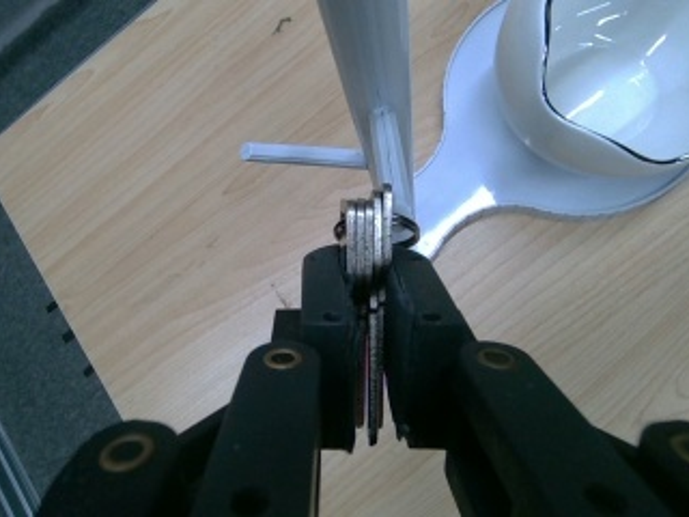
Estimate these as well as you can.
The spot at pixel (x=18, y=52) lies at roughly 114 centimetres from the camera.
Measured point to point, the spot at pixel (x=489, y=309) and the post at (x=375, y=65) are 23 centimetres apart.
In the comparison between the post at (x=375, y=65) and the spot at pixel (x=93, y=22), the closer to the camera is the post at (x=375, y=65).
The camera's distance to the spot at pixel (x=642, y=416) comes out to 29 centimetres.
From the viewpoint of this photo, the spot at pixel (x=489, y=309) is 31 centimetres away.
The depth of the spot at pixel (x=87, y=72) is 39 centimetres.
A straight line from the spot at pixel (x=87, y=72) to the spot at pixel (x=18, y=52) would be 104 centimetres long.
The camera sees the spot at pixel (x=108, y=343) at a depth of 34 centimetres.
